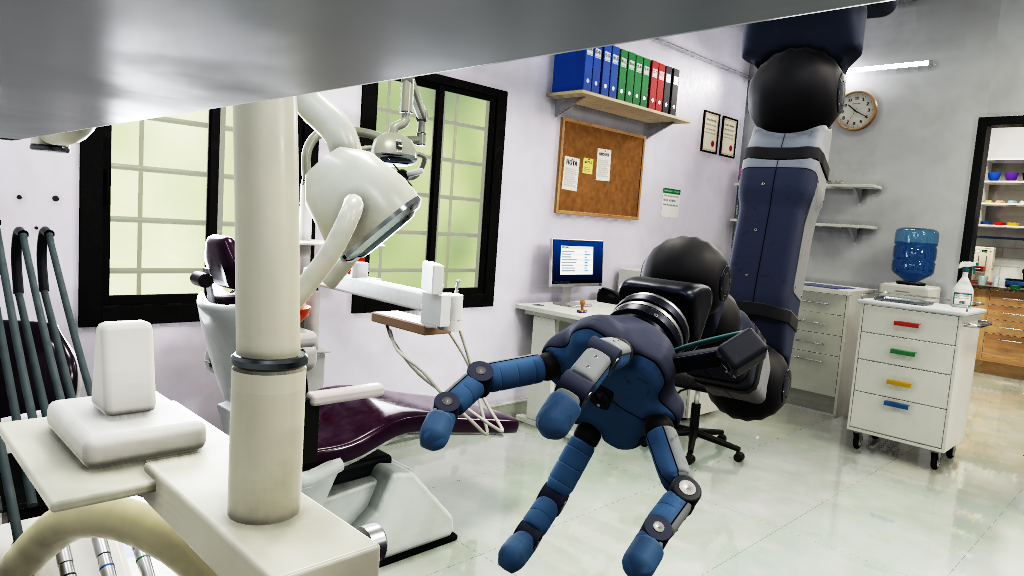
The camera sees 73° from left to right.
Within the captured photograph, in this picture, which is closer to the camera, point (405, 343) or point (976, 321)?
point (405, 343)

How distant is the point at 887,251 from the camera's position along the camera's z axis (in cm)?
517.9

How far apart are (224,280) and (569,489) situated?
6.151 ft

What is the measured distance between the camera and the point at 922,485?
3653mm

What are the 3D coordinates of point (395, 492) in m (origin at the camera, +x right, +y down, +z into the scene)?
(-0.411, 0.722, 2.444)

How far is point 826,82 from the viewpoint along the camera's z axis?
76.8cm

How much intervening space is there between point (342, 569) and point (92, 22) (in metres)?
0.41

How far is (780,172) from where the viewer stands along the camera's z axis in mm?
782

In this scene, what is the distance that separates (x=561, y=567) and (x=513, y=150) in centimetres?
242.2

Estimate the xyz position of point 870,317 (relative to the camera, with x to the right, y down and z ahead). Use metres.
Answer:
(2.119, 0.174, 4.095)

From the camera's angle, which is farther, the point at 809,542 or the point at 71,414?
the point at 809,542

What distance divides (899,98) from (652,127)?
1866 millimetres

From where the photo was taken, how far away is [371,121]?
11.105 ft

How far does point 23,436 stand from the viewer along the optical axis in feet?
1.89

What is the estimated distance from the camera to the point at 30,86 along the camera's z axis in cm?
7.7

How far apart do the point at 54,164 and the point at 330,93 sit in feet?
3.87

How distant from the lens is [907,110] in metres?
5.07

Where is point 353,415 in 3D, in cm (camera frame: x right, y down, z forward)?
(-54.9, 44.2, 240.2)

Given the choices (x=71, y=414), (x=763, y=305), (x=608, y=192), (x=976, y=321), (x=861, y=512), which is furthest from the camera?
(x=608, y=192)

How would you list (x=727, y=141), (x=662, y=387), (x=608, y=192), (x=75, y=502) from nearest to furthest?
(x=662, y=387), (x=75, y=502), (x=608, y=192), (x=727, y=141)

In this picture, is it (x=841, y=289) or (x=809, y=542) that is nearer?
(x=809, y=542)

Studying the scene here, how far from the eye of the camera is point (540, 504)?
46.6 cm

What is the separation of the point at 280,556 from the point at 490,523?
2.56 meters
